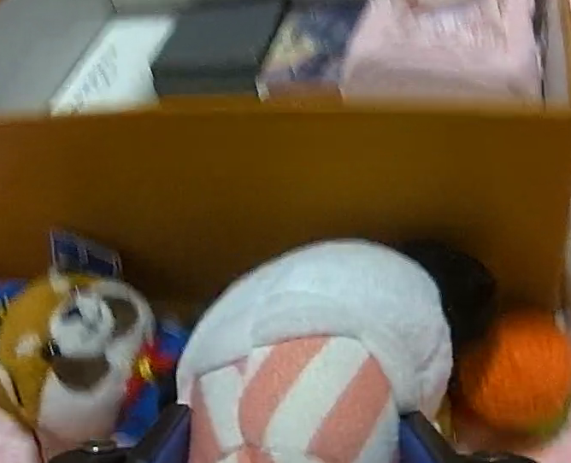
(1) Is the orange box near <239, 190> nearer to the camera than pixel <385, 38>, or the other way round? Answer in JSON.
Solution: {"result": "orange box near <239, 190>"}
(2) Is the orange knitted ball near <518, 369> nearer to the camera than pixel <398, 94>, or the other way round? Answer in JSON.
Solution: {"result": "orange knitted ball near <518, 369>"}
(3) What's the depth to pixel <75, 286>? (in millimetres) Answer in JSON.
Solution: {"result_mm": 250}
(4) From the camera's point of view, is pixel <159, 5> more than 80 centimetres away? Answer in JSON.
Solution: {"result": false}
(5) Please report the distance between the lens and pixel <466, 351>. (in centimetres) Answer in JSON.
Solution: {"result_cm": 22}
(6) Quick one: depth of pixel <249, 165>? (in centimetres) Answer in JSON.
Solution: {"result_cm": 21}
